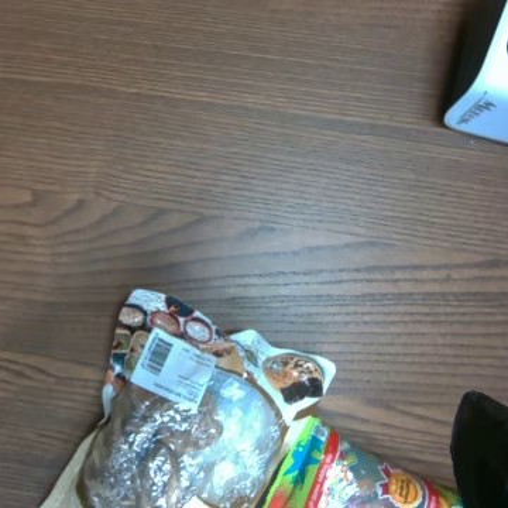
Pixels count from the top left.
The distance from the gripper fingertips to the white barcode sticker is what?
22 cm
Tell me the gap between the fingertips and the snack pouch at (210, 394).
22 cm
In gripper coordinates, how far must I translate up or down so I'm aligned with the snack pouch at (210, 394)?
down: 14 cm
